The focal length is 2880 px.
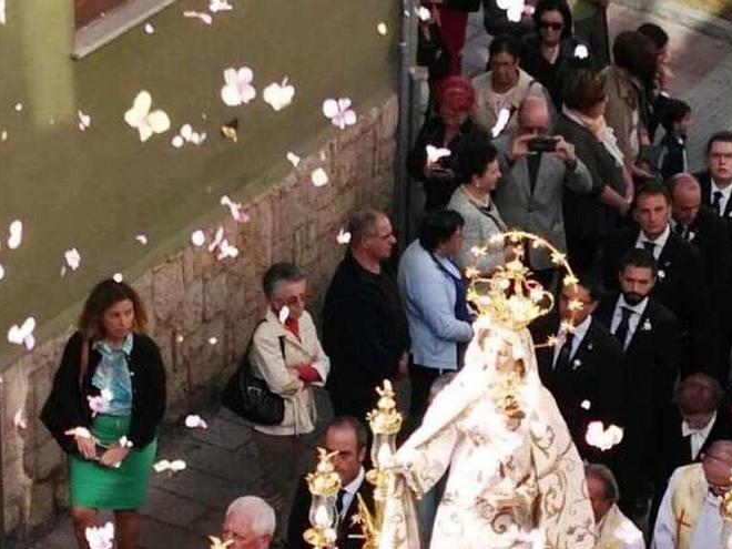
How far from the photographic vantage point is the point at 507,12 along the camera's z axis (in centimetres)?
1885

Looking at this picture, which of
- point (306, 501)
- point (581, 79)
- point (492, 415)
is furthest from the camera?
point (581, 79)

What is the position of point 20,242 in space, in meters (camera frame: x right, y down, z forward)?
(-1.70, -0.16, 14.15)

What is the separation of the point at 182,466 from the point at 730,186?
336cm

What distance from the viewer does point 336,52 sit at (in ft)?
54.8

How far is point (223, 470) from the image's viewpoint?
15494mm

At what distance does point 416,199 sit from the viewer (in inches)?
699

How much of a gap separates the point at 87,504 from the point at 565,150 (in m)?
3.51

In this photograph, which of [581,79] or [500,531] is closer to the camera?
[500,531]

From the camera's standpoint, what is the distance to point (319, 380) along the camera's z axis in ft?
47.1

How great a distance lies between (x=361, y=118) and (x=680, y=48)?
4.80 meters

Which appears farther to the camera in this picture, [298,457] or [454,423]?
[298,457]

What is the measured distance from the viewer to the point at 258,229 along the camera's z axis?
16148 mm

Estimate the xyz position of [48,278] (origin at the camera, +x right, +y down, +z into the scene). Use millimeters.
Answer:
(-1593, 22, 14432)

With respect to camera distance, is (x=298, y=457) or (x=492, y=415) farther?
(x=298, y=457)

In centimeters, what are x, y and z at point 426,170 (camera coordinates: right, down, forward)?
(34, -59, 1626)

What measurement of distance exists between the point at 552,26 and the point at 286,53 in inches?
86.3

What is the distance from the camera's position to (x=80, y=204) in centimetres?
1453

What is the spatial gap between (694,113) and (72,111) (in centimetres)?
695

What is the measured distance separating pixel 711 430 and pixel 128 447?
2.86 m

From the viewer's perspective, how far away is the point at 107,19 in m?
14.5

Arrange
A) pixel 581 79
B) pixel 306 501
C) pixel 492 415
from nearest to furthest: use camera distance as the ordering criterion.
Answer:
pixel 492 415 < pixel 306 501 < pixel 581 79

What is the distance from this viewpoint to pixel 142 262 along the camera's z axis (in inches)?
596
